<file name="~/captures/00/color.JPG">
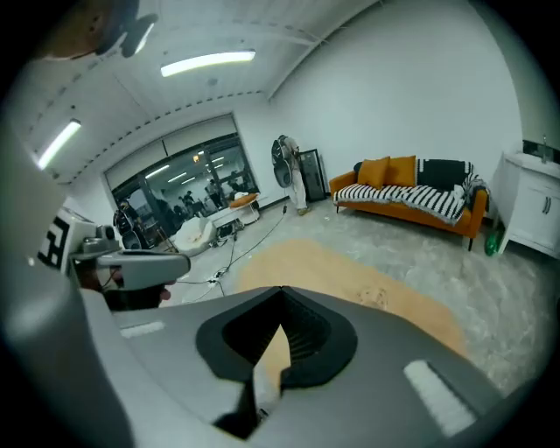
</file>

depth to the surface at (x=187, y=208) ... 8.9 feet
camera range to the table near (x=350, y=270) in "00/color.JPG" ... 1.5 feet
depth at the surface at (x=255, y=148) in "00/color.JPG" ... 9.2 feet
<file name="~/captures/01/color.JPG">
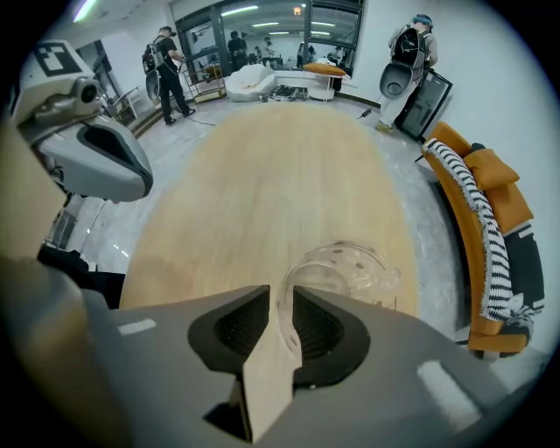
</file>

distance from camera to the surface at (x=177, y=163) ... 3.3 feet
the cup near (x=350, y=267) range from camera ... 0.4 feet
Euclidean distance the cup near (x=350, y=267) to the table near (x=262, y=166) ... 0.7 feet
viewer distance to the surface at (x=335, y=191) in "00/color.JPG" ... 5.5 feet
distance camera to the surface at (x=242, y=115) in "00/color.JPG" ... 8.0 feet
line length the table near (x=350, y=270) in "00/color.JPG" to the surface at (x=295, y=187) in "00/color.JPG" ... 6.1 feet
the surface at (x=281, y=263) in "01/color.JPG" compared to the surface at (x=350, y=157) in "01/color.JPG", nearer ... the surface at (x=281, y=263) in "01/color.JPG"
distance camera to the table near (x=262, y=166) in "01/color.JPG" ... 0.8 feet
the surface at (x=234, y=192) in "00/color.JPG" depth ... 10.3 feet
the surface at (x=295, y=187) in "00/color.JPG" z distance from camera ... 7.1 feet
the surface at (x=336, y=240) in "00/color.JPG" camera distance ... 4.4 feet
